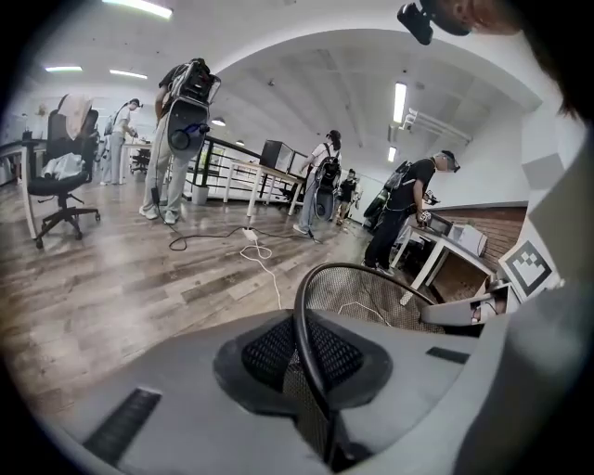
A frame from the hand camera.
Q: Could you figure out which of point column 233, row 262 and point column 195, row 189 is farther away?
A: point column 195, row 189
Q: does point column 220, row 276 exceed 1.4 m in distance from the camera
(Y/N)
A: N
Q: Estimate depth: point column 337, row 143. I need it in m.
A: 1.68 m
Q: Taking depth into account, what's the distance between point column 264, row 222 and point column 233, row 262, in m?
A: 1.12 m
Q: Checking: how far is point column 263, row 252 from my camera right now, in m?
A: 1.23 m
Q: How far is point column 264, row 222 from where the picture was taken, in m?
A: 2.01 m
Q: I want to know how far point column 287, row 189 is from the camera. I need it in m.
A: 3.33 m
